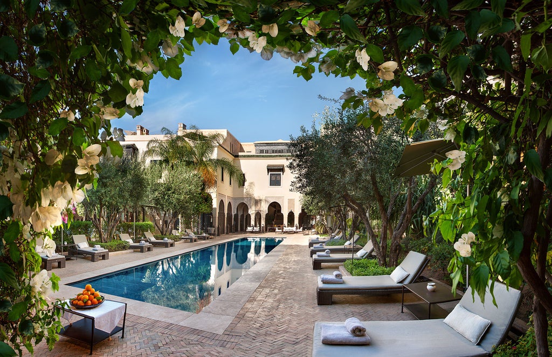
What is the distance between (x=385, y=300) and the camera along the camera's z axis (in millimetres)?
7141

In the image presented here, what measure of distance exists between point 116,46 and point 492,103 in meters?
2.11

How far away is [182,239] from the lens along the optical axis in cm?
2269

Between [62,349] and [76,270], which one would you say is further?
[76,270]

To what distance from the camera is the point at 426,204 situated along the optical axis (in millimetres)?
11367

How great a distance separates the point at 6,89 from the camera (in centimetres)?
91

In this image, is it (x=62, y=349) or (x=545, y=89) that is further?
(x=62, y=349)

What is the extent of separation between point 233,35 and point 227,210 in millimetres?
31681

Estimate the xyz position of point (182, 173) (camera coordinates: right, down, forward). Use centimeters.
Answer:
(-574, -31, 2161)

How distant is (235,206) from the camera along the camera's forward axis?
114 feet

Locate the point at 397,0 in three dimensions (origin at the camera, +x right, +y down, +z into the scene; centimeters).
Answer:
(33, -48, 96)

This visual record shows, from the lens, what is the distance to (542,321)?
190cm

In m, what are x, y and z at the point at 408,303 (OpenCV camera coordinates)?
(2.51, 2.38, 6.68)

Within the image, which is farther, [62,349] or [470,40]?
[62,349]

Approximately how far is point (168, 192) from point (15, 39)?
20.6 m

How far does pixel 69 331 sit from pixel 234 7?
5.22 metres

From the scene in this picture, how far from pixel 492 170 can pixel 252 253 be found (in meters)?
16.8

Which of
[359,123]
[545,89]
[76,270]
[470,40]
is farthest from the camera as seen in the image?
[76,270]

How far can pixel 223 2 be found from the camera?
1.37m

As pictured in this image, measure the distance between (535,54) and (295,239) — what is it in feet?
79.0

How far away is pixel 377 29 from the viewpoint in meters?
1.84

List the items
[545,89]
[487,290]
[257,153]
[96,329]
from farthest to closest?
[257,153], [96,329], [487,290], [545,89]

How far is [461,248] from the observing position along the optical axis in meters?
1.49
